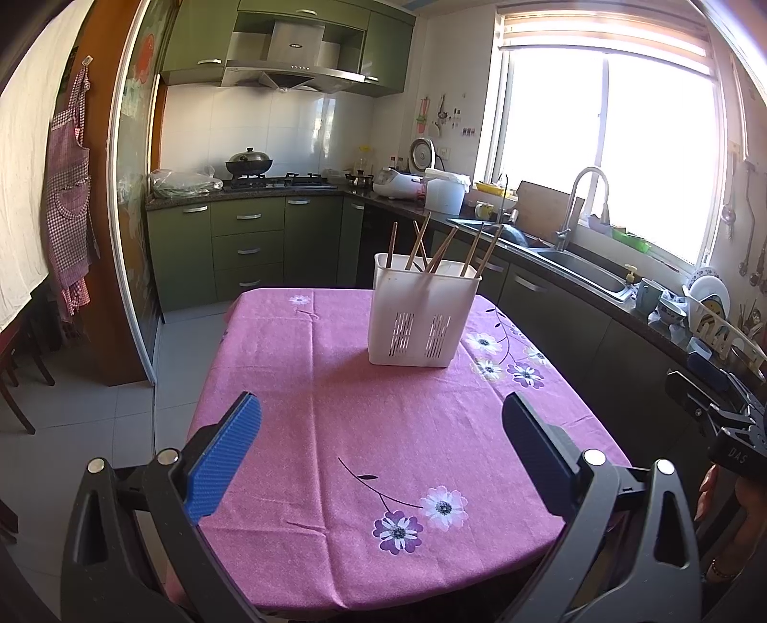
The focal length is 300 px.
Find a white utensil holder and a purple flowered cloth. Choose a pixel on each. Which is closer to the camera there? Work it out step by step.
White utensil holder: at (419, 312), depth ≈ 40.1 cm
Purple flowered cloth: at (382, 485), depth ≈ 27.0 cm
Compare the depths: 27.0 < 40.1
Closer: purple flowered cloth
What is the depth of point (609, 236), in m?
1.022
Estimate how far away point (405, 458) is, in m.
0.305
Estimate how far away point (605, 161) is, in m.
1.001
